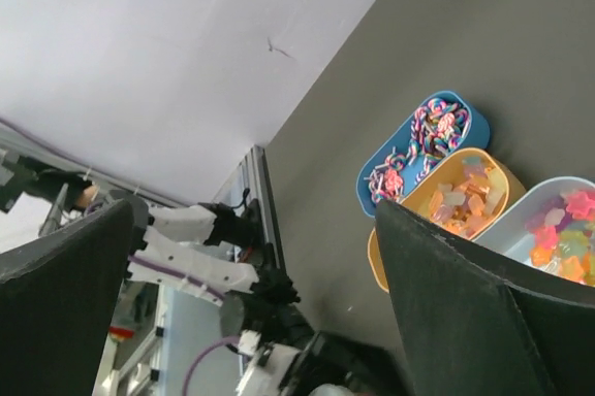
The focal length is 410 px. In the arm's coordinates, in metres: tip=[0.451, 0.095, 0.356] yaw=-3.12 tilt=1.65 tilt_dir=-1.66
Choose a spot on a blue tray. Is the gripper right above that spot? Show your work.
Blue tray: at (476, 137)
Spot straight below the gripper: right of the picture
Error right in the picture: about -0.005 m
Error up in the picture: about 0.257 m
Picture right, in the arm's axes = (cos(yaw), sin(yaw)) = (cos(-3.12), sin(-3.12)) = (-1.000, -0.022)
Picture up, in the arm's axes = (-sin(yaw), cos(yaw)) = (0.022, -1.000)
Move = error right * picture right + error up * picture up = -0.005 * (-1.000, -0.022) + 0.257 * (0.022, -1.000) = (0.011, -0.257) m
New position = tip + move = (0.451, 0.095) + (0.011, -0.257) = (0.462, -0.162) m
Length of the move = sqrt(0.011^2 + (-0.257)^2) = 0.257 m
Lined up (within 0.02 m)? 0.257 >= 0.02, so no
